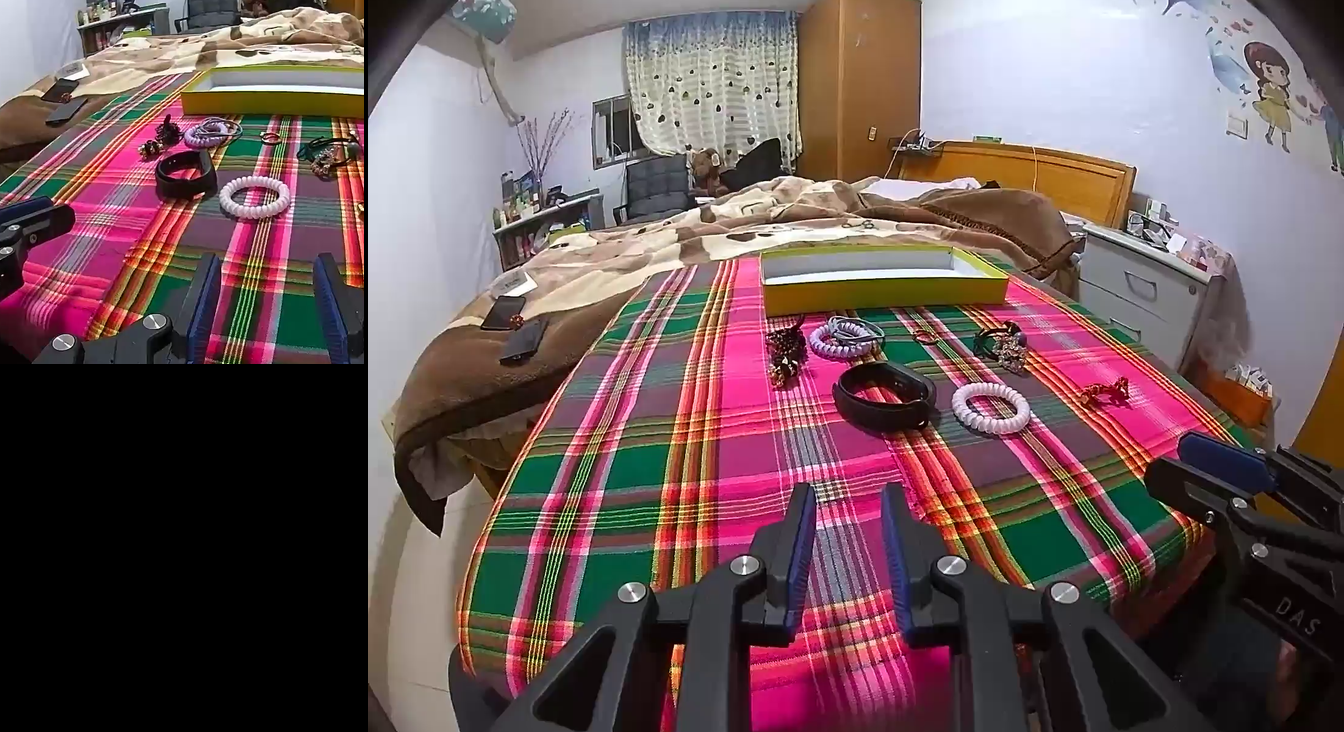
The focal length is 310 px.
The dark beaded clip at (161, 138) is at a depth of 0.356 metres.
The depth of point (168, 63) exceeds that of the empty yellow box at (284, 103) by 0.616 metres.
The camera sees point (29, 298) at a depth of 0.196 metres.
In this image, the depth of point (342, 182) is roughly 0.241 metres.
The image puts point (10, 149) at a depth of 0.748 metres.
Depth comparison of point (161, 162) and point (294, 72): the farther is point (294, 72).
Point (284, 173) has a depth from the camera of 0.270 metres.
